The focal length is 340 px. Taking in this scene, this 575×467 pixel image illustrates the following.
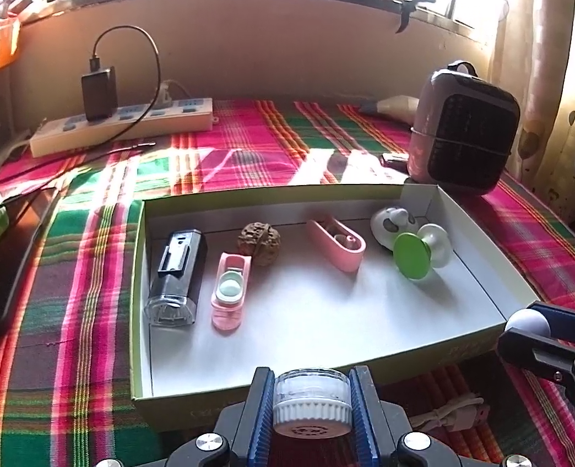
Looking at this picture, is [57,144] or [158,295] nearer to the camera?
[158,295]

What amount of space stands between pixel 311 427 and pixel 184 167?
287 millimetres

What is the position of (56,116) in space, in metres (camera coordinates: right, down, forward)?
(-0.399, -0.221, 0.467)

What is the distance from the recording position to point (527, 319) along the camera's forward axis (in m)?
0.133

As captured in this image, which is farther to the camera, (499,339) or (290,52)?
(290,52)

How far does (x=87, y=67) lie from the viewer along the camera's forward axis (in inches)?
17.58

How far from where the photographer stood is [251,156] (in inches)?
13.68

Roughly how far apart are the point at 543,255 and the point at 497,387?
0.200m

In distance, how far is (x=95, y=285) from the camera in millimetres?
200

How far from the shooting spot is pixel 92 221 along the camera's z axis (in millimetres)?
249

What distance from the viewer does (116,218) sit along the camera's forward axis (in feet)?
0.828

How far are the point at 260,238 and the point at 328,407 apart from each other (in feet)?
0.426

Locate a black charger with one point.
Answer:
(97, 93)

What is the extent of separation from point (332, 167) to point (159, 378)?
272mm

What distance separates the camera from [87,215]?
25.6 centimetres

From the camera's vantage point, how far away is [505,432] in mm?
139

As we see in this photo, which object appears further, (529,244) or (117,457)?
(529,244)

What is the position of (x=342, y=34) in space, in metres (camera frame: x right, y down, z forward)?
(0.089, -0.357, 0.523)

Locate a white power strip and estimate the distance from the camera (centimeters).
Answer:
(178,119), 39.0 centimeters
